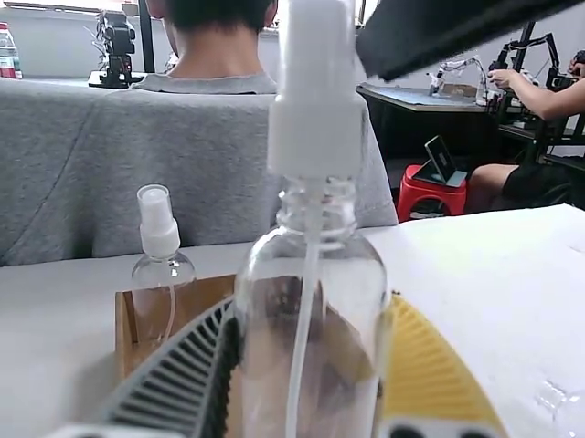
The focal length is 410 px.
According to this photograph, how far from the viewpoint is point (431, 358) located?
0.318ft

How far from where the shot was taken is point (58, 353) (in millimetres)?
344

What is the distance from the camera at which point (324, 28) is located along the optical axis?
0.085m

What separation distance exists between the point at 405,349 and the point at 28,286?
1.452 ft

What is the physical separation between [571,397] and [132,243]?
1.581ft

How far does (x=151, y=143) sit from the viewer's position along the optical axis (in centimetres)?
45.7

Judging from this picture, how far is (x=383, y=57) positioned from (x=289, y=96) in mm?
63

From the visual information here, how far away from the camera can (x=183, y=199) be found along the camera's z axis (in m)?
0.510

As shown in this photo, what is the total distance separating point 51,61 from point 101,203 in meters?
2.085

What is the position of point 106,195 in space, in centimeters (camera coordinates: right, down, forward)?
(-21.4, -2.9, 47.6)

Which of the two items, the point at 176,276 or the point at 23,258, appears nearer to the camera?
the point at 176,276

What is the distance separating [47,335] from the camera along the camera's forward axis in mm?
362

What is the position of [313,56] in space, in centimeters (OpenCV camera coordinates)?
(0.4, -3.4, 8.6)

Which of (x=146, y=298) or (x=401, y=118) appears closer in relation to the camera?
(x=146, y=298)

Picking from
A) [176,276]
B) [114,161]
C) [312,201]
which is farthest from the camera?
[114,161]

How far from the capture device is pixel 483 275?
0.522 meters

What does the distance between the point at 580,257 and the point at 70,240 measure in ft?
2.198

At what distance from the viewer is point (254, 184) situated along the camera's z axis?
1.734ft

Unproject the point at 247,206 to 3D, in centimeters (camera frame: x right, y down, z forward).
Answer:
(-6.0, -1.9, 53.9)

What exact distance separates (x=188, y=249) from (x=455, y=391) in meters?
0.476

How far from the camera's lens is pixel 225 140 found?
1.592ft

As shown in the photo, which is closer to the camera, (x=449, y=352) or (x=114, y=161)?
(x=449, y=352)

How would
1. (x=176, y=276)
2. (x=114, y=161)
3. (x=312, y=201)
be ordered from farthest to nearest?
1. (x=114, y=161)
2. (x=176, y=276)
3. (x=312, y=201)
